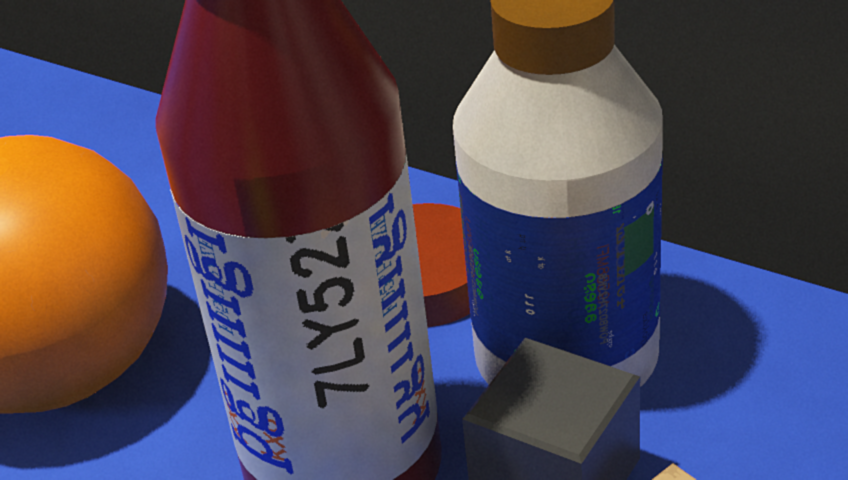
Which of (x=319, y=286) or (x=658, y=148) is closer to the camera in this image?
(x=319, y=286)

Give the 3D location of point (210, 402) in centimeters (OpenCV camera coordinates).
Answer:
(-6.2, 4.7, 41.5)

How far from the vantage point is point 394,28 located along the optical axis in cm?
66.6

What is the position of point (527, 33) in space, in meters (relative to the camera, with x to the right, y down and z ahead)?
(0.025, -0.049, 0.338)

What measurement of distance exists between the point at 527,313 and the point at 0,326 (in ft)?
0.45

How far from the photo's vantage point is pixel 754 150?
0.60m

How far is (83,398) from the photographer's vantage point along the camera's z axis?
40.8 centimetres

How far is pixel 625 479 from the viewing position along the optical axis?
14.77 inches

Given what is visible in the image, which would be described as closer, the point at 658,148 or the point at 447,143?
the point at 658,148

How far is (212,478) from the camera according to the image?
392mm

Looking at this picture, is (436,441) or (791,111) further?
(791,111)

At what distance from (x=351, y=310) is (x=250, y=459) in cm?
6.3

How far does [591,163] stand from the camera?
34.8 centimetres

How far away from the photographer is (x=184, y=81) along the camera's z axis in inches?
11.89

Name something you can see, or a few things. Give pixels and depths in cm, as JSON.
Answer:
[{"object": "block", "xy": [554, 419], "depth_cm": 35.2}]

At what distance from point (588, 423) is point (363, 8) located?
0.36 m

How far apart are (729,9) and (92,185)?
0.929 ft

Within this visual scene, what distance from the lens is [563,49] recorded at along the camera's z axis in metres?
0.34
